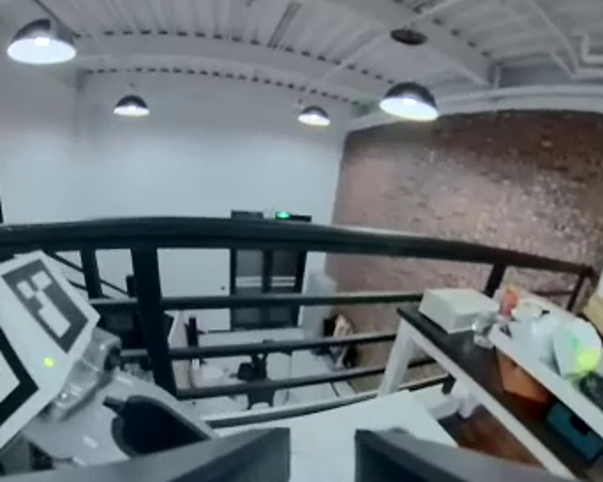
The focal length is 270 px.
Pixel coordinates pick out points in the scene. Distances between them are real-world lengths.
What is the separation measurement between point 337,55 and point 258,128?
2.403 meters

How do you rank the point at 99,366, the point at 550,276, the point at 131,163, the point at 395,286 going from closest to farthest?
the point at 99,366 < the point at 550,276 < the point at 395,286 < the point at 131,163

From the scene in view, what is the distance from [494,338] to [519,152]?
291.4 cm

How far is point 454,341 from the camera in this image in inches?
25.12

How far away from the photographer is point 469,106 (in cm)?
298.9

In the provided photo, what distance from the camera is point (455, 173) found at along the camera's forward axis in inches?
126.46

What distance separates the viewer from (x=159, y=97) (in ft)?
16.072

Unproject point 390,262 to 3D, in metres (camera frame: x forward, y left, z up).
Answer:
(4.355, -1.502, -0.325)

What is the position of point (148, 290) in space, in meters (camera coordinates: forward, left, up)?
(0.644, 0.401, -0.115)

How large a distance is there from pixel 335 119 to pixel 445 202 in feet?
12.129

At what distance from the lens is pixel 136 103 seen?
12.045 ft

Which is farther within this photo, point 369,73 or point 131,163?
point 131,163

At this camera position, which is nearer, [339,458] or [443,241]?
[339,458]

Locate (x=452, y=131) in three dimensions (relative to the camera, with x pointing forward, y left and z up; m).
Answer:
(3.307, -1.992, 1.565)

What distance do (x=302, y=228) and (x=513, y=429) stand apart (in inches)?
28.15

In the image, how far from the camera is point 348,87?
4.251 m

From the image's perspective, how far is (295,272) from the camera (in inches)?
276.96

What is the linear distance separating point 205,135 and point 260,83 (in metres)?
1.530

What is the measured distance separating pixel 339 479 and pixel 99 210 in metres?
6.544

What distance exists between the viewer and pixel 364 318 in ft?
16.179

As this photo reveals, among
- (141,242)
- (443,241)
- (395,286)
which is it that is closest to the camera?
(141,242)

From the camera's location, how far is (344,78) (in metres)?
4.171

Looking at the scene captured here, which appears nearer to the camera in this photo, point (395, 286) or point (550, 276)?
point (550, 276)
